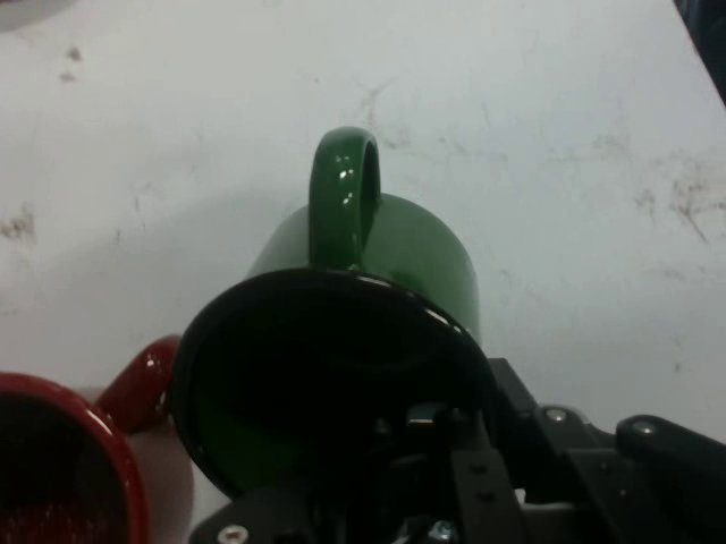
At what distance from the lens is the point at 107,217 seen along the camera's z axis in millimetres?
312

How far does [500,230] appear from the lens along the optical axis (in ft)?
1.019

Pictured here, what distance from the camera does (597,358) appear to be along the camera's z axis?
30.2cm

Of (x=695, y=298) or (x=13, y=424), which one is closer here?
(x=13, y=424)

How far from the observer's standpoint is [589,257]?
0.309 m

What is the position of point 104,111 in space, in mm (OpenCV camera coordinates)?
(-119, -74, 319)

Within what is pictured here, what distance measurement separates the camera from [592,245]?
0.310m

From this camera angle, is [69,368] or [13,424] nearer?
[13,424]

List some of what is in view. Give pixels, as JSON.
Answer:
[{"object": "mug", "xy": [374, 296]}]

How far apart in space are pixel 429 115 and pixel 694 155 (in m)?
0.122

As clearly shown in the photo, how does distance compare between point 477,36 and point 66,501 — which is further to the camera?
point 477,36

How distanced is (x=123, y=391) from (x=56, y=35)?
0.613 feet

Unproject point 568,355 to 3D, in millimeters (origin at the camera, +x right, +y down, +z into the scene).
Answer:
(90, 37, 302)

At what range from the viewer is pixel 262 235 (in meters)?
0.311

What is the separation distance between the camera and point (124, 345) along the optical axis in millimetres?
304

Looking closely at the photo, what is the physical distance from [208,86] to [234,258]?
8.3 centimetres

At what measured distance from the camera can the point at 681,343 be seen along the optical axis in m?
0.303

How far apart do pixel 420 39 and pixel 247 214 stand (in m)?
0.116
